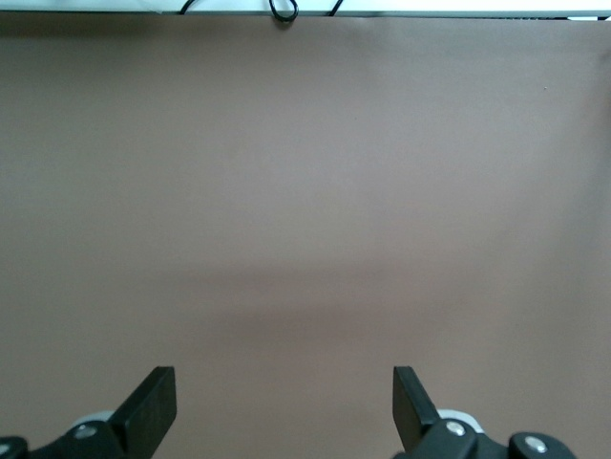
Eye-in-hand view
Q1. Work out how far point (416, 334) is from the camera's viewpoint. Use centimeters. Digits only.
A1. 59.2

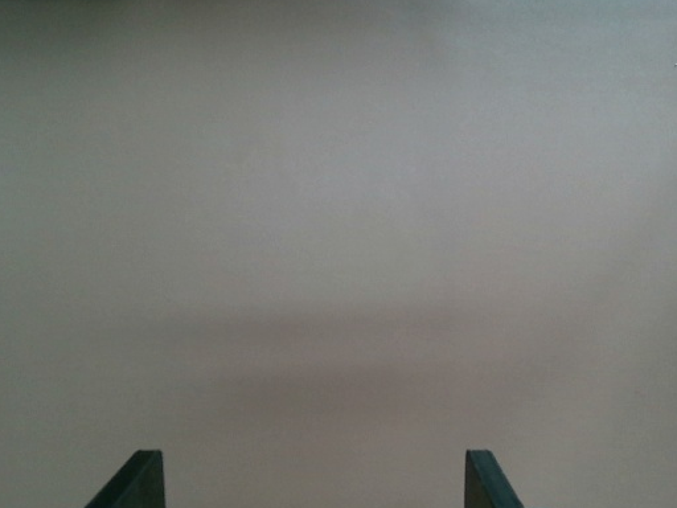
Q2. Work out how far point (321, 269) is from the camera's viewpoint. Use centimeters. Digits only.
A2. 57.9

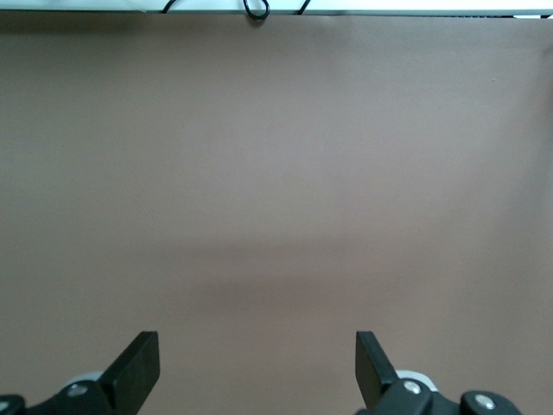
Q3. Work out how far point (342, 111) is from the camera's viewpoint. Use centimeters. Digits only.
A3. 57.4

